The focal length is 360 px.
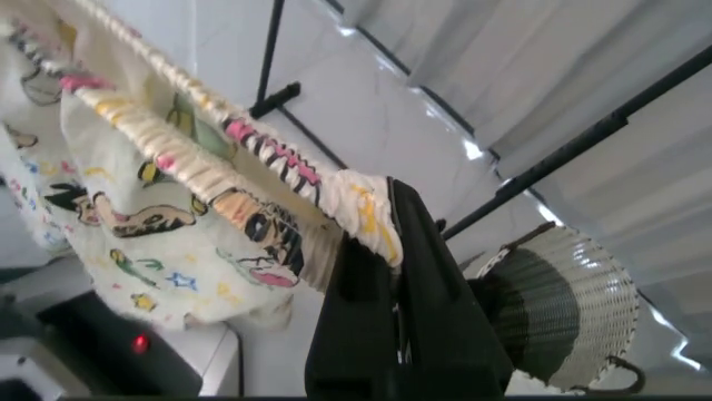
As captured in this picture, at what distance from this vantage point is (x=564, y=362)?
826 mm

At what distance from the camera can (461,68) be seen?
145.3 centimetres

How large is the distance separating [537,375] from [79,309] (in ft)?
3.169

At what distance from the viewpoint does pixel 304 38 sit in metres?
1.485

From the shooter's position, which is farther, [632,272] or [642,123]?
[632,272]

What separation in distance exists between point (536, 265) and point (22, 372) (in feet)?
3.476

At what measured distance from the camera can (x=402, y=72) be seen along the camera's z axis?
1.580 meters

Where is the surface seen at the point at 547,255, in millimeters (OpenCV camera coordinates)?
(520, 142, 946)

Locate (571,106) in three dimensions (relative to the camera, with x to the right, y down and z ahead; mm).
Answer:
(747, -326, 1208)

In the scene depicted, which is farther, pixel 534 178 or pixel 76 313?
pixel 534 178

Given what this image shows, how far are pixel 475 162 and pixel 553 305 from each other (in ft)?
2.257

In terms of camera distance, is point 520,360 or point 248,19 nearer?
point 520,360

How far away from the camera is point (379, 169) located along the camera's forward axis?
1.317 m

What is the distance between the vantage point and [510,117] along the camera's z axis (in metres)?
1.395

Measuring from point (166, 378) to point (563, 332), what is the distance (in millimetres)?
942

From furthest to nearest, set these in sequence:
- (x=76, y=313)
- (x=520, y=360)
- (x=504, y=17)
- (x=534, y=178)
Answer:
(x=504, y=17), (x=520, y=360), (x=534, y=178), (x=76, y=313)

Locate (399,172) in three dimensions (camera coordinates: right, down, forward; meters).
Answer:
(0.177, -0.112, 1.344)

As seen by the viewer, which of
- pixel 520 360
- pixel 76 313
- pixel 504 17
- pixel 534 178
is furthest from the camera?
pixel 504 17

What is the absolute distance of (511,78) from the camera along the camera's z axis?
4.448ft

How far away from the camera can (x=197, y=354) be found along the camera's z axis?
2.104ft

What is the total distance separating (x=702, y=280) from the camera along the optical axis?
1293 millimetres

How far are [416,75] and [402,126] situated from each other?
0.818ft

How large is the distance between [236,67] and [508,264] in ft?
3.704
